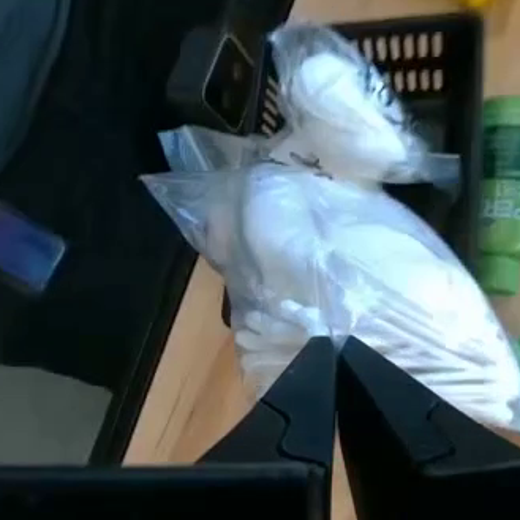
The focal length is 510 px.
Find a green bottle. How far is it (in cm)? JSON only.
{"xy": [519, 114], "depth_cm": 24.8}
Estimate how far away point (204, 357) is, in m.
0.29
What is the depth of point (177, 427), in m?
0.29
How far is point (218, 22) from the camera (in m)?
0.28
